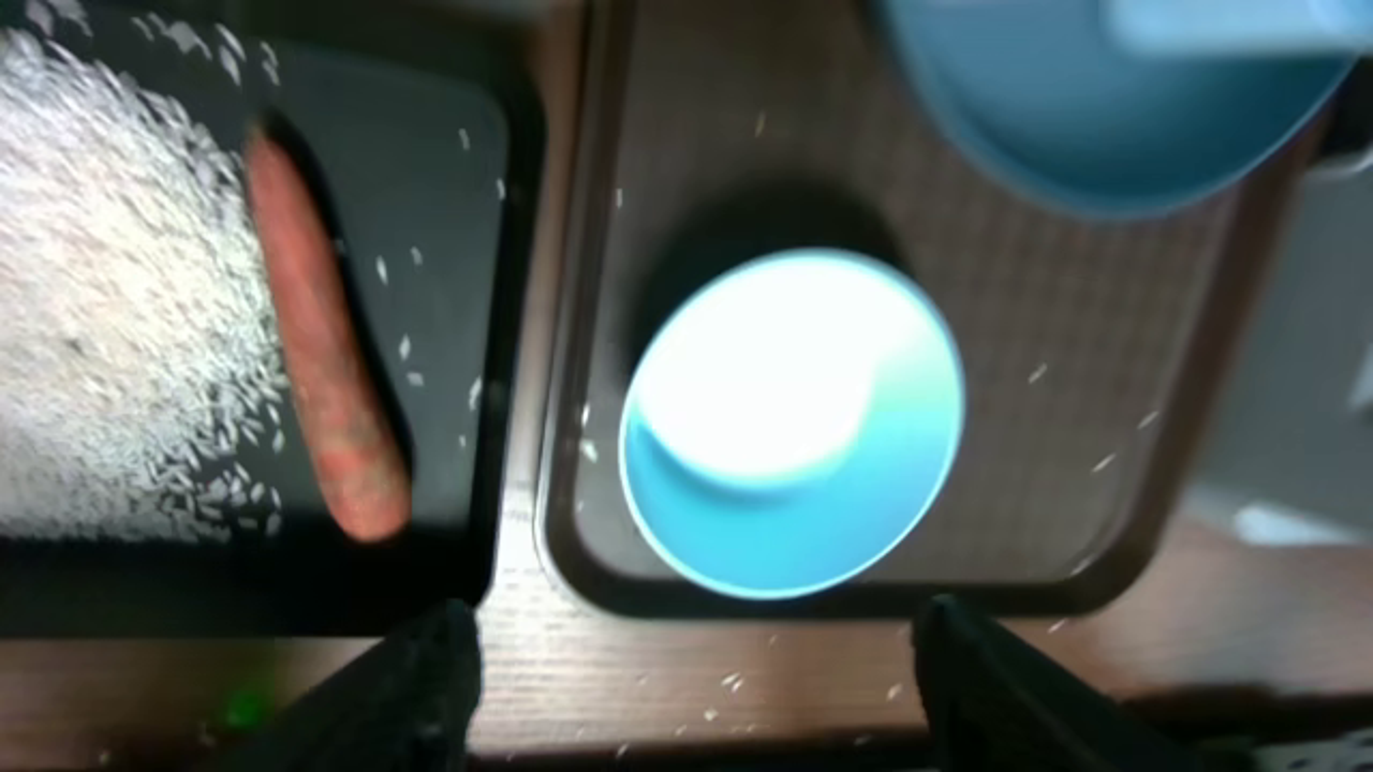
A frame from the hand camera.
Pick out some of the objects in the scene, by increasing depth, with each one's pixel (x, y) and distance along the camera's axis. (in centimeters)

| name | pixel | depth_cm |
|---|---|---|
| white rice pile | [140, 339] | 21.5 |
| black baking tray | [423, 136] | 22.0 |
| orange carrot | [359, 466] | 22.1 |
| brown tray | [717, 134] | 24.2 |
| light blue bowl | [1039, 95] | 26.3 |
| light blue bowl | [801, 412] | 27.9 |

